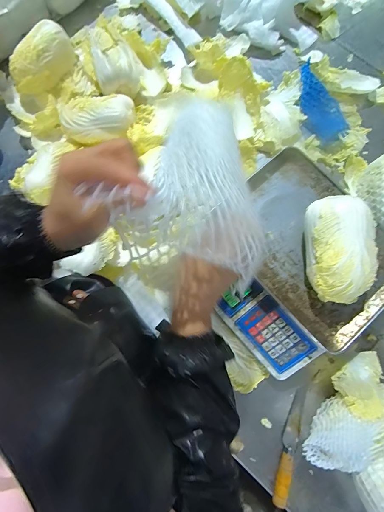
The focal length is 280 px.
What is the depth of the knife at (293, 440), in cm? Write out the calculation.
Edges: (301, 385), (277, 511)
Real span across the line of sight ≈ 24.6 cm
Span in pixels = sqrt((301 - 277)^2 + (511 - 385)^2) = 128 px
Distance = focal length * real span / span in pixels = 280 * 24.6 / 128 = 53.8 cm
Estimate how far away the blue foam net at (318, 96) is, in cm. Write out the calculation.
Edges: (301, 66), (344, 135)
Real span across the line of sight ≈ 19.3 cm
Span in pixels = sqrt((344 - 301)^2 + (135 - 66)^2) = 81 px
Distance = focal length * real span / span in pixels = 280 * 19.3 / 81 = 66.7 cm
